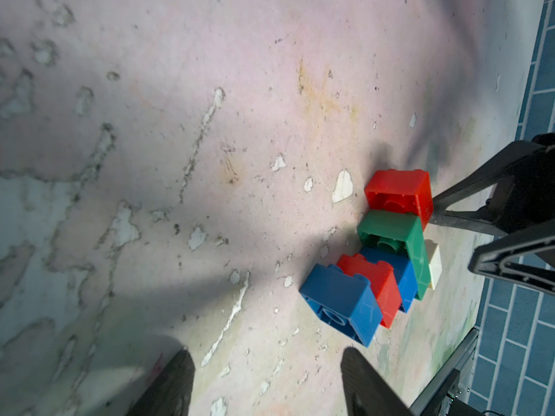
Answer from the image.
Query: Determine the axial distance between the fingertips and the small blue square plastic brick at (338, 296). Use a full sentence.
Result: The axial distance from the jaws to the small blue square plastic brick at (338, 296) is 29 mm.
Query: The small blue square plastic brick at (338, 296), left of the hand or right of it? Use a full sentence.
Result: To center on the small blue square plastic brick at (338, 296), the arm must translate right.
